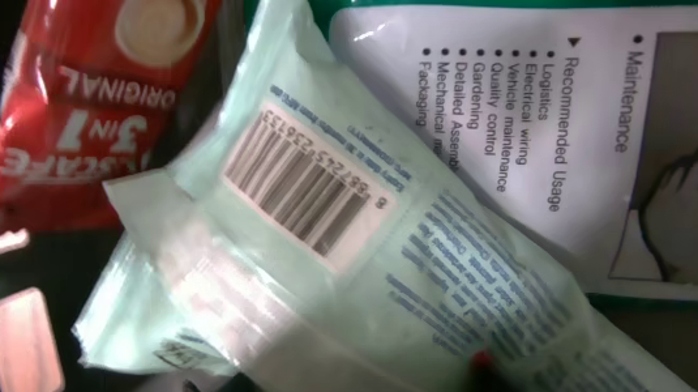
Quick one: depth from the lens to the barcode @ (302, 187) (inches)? Roughly 3.1 inches.
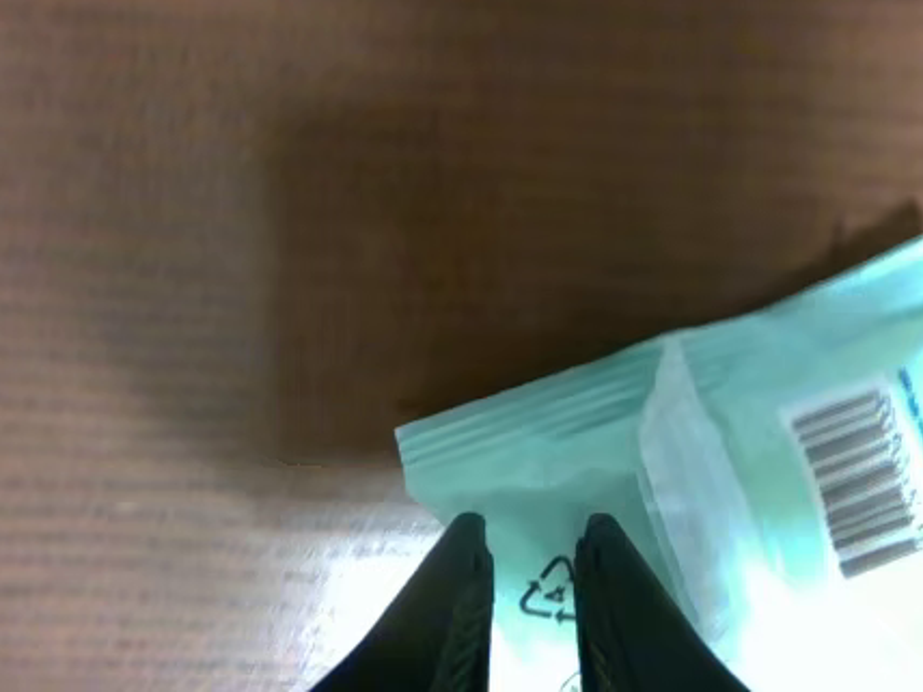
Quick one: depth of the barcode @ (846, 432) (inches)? Roughly 4.3 inches.
